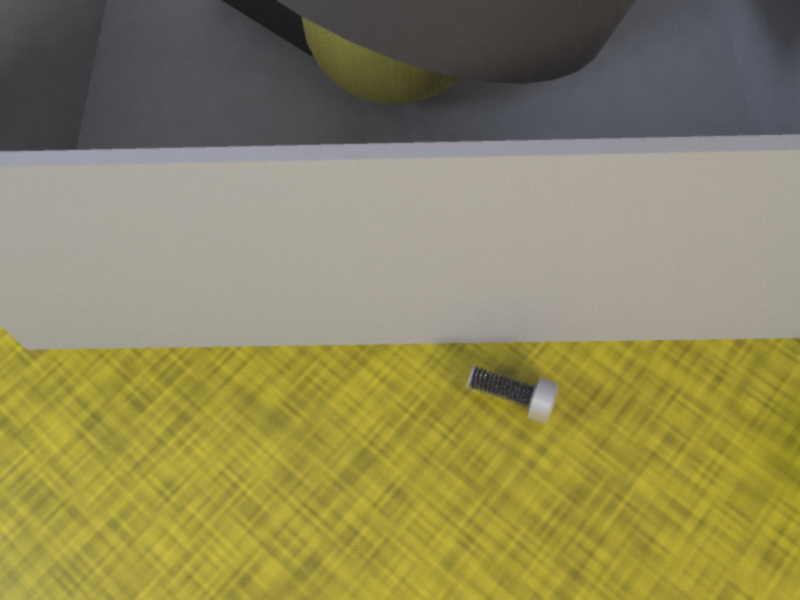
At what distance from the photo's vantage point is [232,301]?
28.6 cm

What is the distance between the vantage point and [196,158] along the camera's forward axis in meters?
0.214

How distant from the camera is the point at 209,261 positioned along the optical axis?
0.855 ft

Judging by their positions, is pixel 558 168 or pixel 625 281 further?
pixel 625 281

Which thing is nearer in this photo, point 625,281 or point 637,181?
point 637,181

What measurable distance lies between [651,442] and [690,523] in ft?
0.099

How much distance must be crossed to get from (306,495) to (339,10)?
0.537ft

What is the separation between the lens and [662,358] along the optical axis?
1.030 feet

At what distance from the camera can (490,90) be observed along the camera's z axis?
369 millimetres

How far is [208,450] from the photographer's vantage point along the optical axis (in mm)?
304

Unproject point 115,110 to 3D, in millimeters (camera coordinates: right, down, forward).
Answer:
(-126, -84, 371)

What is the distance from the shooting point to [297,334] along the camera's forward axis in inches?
12.27

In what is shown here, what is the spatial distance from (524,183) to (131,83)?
8.99 inches

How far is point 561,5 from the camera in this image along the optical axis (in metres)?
0.233

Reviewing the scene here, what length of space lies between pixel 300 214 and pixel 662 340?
15.6 cm

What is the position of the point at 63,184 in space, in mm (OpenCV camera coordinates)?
(-90, -31, 222)

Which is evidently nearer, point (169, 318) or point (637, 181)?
point (637, 181)
